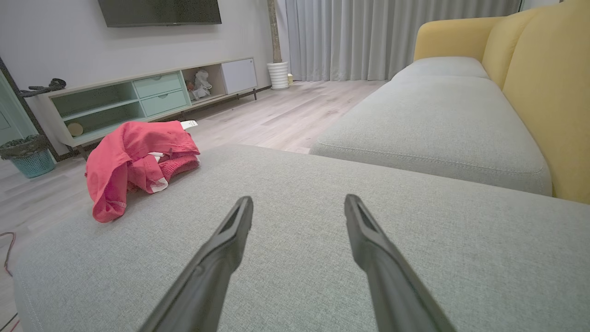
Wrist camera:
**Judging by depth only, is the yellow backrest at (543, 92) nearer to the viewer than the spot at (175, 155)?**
No.

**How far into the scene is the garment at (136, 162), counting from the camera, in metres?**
In camera coordinates, the garment at (136, 162) has a depth of 0.405 metres.

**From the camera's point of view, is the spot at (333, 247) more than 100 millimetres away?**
Yes.

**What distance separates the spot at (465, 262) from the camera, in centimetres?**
Measured from the camera, the spot at (465, 262) is 21.7 centimetres away.

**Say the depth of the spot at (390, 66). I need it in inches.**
From the lens, the spot at (390, 66) is about 130.3 inches away.

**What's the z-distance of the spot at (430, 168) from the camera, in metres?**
The camera sees the spot at (430, 168) at a depth of 0.507 metres.

